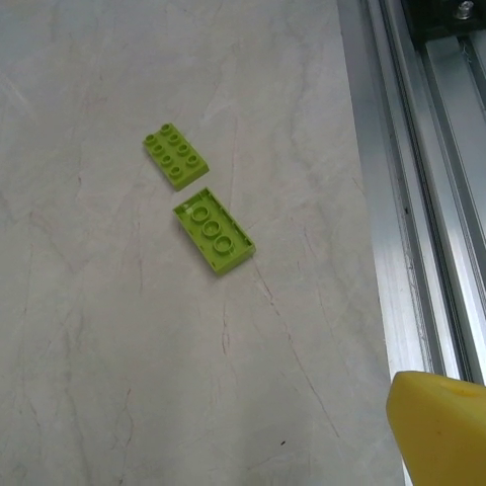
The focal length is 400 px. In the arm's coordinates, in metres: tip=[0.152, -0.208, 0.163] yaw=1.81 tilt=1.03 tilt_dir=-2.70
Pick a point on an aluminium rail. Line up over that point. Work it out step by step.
Aluminium rail: at (435, 203)
Spot straight below the gripper: (277, 444)
Offset right in the image ≈ 0.117 m
Offset up in the image ≈ 0.135 m
Image right, in the arm's axes = (cos(yaw), sin(yaw)) = (cos(1.81), sin(1.81)) = (-0.237, 0.972)
Image up, in the arm's axes = (-sin(yaw), cos(yaw)) = (-0.972, -0.237)
Move = offset right × image right + offset up × image up = 0.117 × (-0.237, 0.972) + 0.135 × (-0.972, -0.237) = (-0.159, 0.082) m
Target = tip + move = (0.152, -0.208) + (-0.159, 0.082) = (-0.007, -0.126) m
Distance to move = √((-0.159)² + 0.082²) = 0.179 m
Lined up before moving (within 0.02 m)? 0.179 ≥ 0.02, so no
